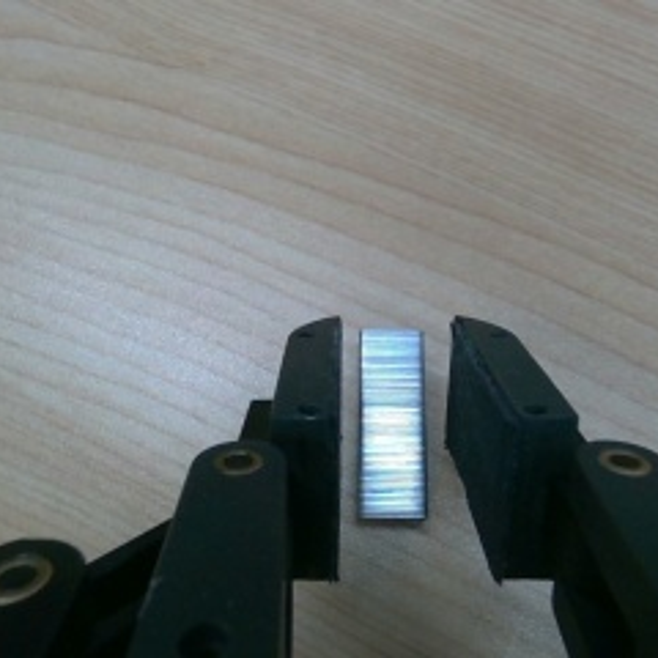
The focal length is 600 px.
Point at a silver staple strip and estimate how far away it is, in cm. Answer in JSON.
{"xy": [390, 346], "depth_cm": 9.9}
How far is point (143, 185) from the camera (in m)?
0.14
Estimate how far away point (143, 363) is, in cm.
12.3
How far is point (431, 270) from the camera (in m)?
0.13
